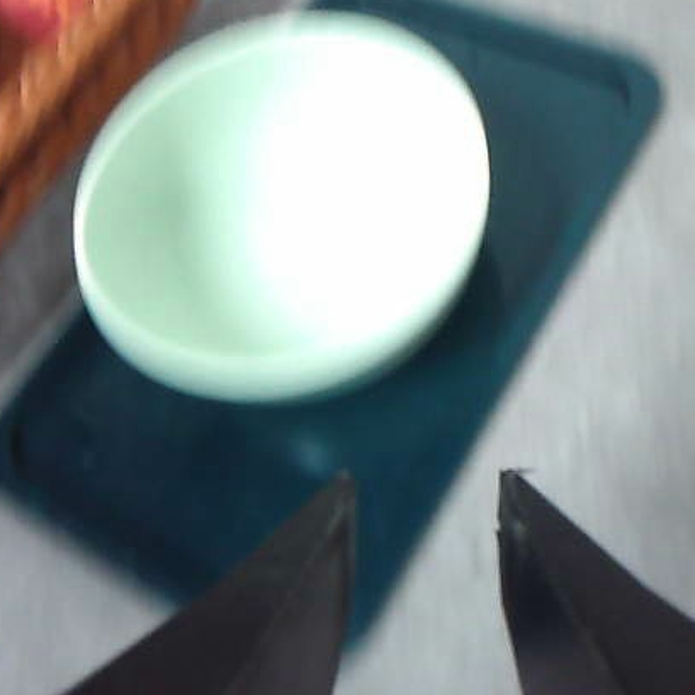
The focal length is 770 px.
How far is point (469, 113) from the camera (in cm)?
23.7
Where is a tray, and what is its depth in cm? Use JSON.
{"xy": [174, 481], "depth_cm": 27.0}
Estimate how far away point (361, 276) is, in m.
0.283
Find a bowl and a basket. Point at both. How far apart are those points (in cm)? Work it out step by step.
Bowl: pixel (279, 213), depth ≈ 29.0 cm
Basket: pixel (45, 96), depth ≈ 27.5 cm
Difference in the image plane ≈ 8.9 cm
Depth difference = 29.0 - 27.5 = 1.5 cm
Distance = √(difference in the image plane² + depth difference²) = √(8.9² + 1.5²) = 9.0 cm
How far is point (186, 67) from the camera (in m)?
0.257
